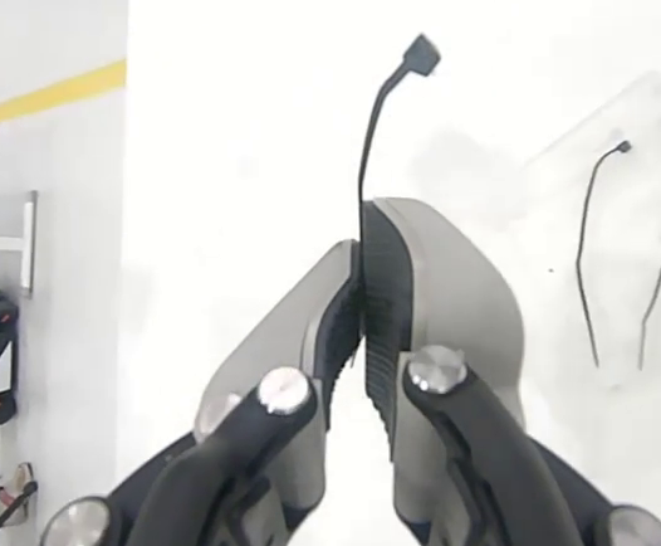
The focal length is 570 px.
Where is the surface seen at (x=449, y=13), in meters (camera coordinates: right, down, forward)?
(0.062, -0.134, 0.275)

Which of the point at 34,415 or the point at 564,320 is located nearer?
the point at 564,320

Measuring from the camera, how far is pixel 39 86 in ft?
8.47

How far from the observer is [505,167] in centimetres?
25.4

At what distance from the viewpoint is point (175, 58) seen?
0.47 m

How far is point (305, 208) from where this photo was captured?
35.3 cm

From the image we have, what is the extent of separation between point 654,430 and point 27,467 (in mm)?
2989

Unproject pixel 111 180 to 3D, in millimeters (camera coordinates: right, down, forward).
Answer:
(-817, -357, 2132)

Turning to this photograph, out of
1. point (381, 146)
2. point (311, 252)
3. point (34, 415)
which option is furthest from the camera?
point (34, 415)

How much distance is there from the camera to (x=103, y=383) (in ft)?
7.23

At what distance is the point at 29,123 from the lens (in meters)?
2.70

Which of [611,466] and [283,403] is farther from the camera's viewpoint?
[611,466]

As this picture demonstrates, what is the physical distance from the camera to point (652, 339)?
21.2 centimetres

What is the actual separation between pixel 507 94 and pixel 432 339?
19.2 centimetres

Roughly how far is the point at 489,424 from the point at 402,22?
10.66 inches

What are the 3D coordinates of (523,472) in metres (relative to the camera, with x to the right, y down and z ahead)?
(0.025, 0.025, 0.072)

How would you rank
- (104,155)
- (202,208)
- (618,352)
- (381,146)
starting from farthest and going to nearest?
(104,155) → (202,208) → (381,146) → (618,352)

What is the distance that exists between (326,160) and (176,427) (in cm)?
25.6

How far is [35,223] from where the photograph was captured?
8.710ft

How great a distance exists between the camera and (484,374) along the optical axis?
0.10 m

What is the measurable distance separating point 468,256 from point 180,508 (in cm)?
6.5

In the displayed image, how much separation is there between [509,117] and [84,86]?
94.07 inches

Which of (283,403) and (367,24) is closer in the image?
(283,403)
